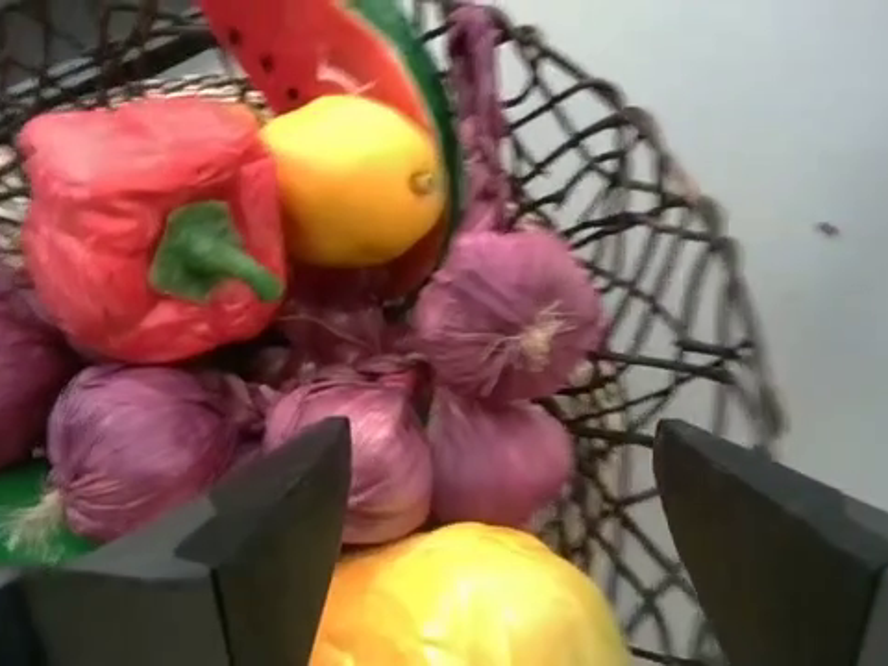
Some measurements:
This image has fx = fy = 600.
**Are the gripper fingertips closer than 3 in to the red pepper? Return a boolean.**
False

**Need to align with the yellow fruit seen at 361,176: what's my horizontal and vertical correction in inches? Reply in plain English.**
To point right at the yellow fruit seen at 361,176, I need to shift 1.5 in left and 1.6 in up.

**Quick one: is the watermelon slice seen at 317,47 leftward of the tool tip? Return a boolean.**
True

